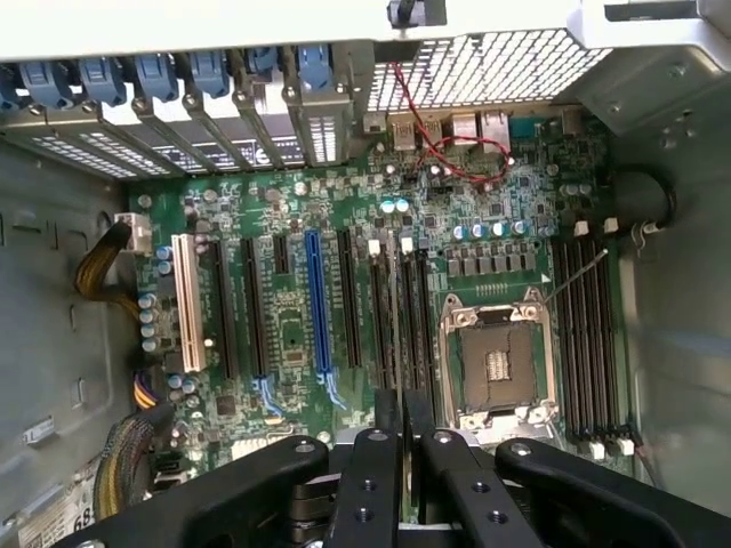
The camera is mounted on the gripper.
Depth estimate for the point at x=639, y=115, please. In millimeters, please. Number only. 235
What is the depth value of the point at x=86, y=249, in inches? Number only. 10.0
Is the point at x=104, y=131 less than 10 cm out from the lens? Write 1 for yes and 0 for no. 0
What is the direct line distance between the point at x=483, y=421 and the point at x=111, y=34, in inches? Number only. 11.3
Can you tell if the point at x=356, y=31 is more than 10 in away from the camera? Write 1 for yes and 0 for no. 0
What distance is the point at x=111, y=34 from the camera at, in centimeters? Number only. 14.1
